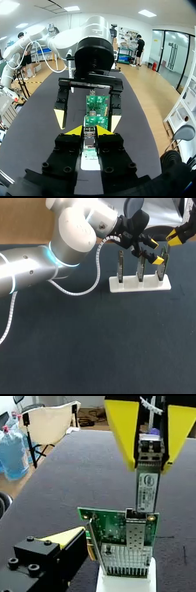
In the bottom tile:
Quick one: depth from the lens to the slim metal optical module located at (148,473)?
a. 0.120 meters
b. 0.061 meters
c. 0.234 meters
a
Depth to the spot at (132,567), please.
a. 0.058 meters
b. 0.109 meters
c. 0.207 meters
c
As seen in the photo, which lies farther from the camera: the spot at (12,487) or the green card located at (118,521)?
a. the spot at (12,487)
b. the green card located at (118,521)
a
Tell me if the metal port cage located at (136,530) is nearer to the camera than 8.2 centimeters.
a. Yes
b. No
b
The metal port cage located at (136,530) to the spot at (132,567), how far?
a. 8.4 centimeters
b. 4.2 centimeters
a
